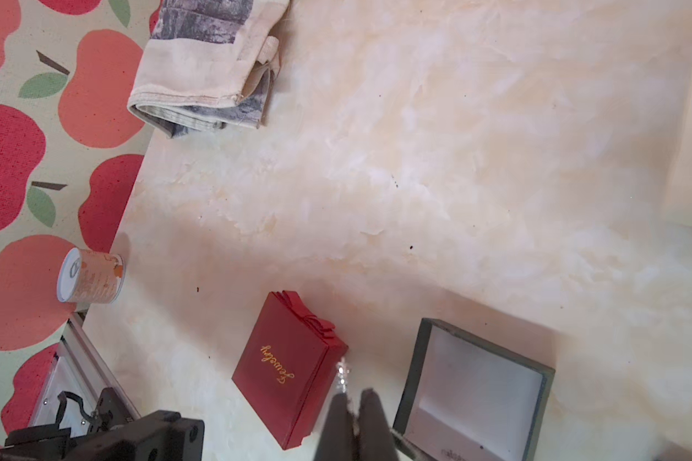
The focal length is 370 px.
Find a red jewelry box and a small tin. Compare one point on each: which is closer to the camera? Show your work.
Red jewelry box: pixel (285, 366), depth ≈ 30.8 cm
Small tin: pixel (92, 274), depth ≈ 54.4 cm
Compare the depths: 30.8 < 54.4
Closer to the camera: red jewelry box
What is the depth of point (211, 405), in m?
0.398
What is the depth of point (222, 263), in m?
0.446
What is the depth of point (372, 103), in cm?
36.8
